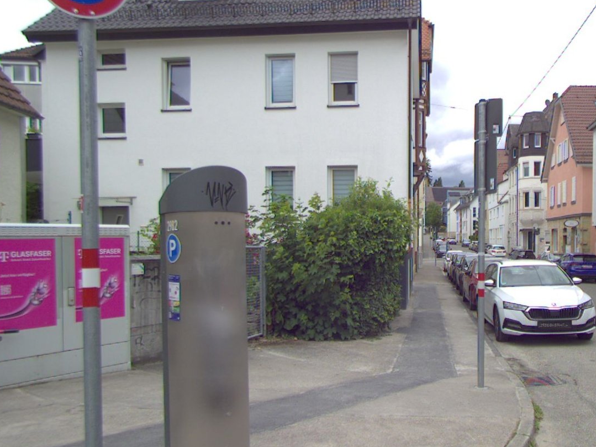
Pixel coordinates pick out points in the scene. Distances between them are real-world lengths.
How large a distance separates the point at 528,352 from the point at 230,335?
476cm

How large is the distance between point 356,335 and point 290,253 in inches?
70.5

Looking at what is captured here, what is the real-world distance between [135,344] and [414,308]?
8786 mm

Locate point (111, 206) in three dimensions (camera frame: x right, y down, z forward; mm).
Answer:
(-5332, -438, 16936)

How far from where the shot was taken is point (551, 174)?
43.3 m

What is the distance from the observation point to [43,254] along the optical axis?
5718 millimetres

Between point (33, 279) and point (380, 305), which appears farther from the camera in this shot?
point (380, 305)

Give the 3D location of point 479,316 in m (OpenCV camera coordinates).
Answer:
(4.30, 2.10, 12.35)

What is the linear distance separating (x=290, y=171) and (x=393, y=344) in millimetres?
7917

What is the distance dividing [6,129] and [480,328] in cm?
1160

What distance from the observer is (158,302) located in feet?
10.1

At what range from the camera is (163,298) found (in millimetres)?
2954

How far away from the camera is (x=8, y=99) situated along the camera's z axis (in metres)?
13.2

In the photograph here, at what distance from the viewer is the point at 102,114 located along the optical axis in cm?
1821

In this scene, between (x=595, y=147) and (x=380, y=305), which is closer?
(x=380, y=305)

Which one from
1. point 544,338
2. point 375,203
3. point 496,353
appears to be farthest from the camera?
point 375,203

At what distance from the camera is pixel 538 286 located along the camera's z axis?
31.3 feet

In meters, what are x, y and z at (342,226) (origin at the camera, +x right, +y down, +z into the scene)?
(0.84, 0.06, 10.09)

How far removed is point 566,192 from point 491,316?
3298 centimetres

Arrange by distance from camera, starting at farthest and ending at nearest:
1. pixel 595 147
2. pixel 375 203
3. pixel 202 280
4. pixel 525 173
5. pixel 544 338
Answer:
pixel 525 173 > pixel 595 147 > pixel 375 203 > pixel 544 338 > pixel 202 280

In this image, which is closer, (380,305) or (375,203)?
(380,305)

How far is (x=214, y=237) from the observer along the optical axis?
291cm

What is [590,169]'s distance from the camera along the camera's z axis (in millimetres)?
32263
